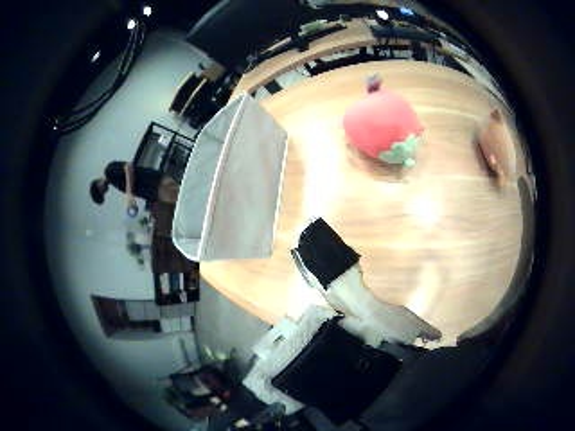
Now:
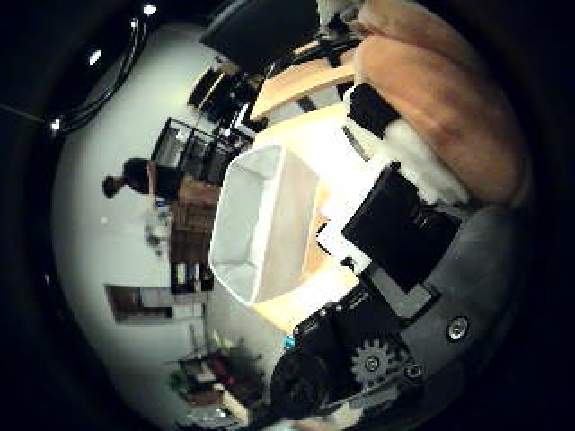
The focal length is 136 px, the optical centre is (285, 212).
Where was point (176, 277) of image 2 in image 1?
[161, 287]
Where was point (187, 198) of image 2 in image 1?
[167, 201]
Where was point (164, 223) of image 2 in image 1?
[146, 230]
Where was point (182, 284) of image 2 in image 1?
[167, 295]
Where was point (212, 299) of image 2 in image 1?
[200, 310]
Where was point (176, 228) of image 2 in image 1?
[158, 235]
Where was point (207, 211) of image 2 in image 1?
hidden
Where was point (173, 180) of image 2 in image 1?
[152, 180]
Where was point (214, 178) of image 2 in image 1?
hidden
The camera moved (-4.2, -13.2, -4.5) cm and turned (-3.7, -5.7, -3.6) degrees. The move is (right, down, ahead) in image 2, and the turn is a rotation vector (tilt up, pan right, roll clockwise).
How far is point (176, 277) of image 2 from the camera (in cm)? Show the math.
Match in image 1: (161, 287)
Lens distortion: too large to triangulate
Depth by eye ≈ 173.8 cm
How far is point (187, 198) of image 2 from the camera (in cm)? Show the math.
Match in image 1: (167, 201)
Lens distortion: too large to triangulate
Depth by eye ≈ 125.4 cm
